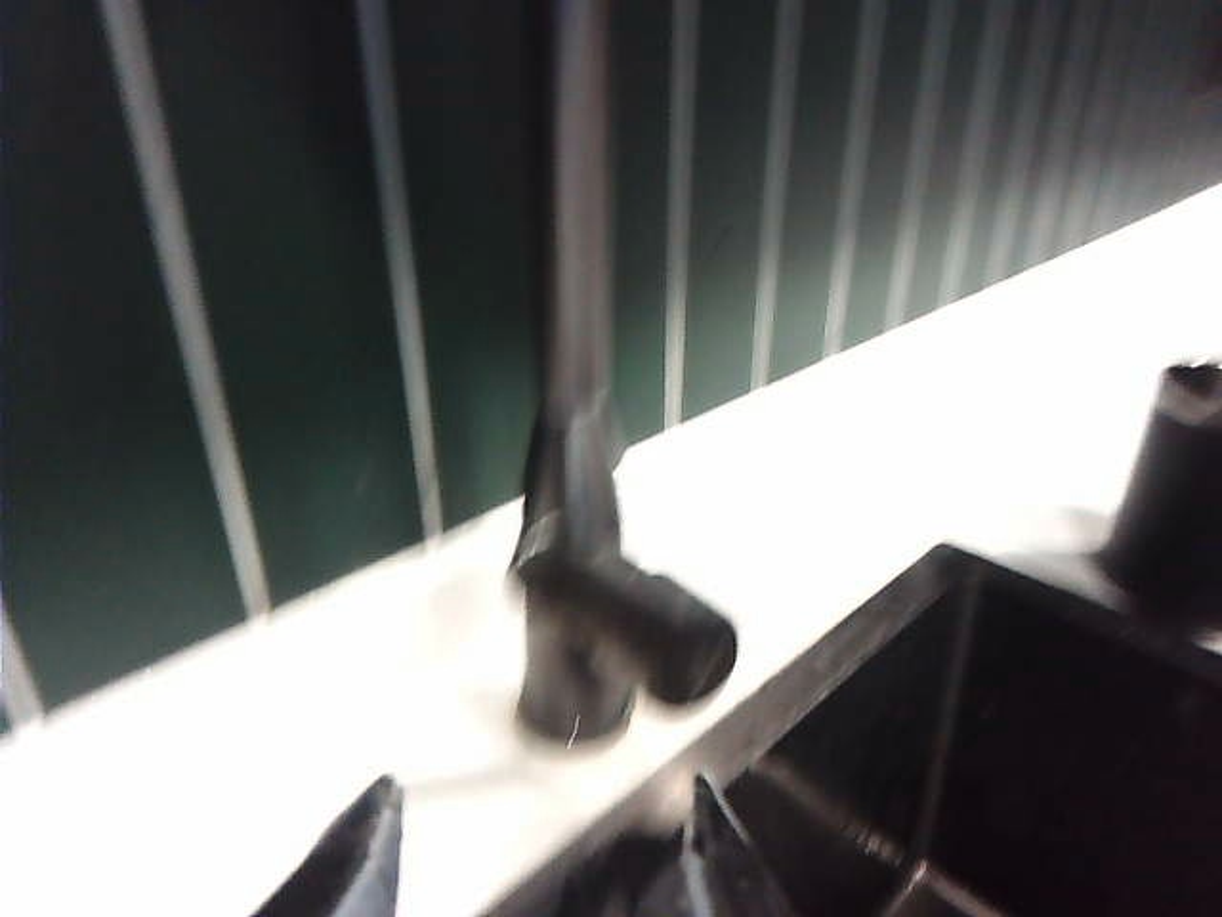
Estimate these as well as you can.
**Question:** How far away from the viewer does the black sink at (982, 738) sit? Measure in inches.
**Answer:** 18.5 inches

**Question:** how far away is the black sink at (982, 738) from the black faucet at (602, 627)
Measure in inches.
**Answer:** 11.2 inches

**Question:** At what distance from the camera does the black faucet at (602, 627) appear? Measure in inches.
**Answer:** 11.5 inches

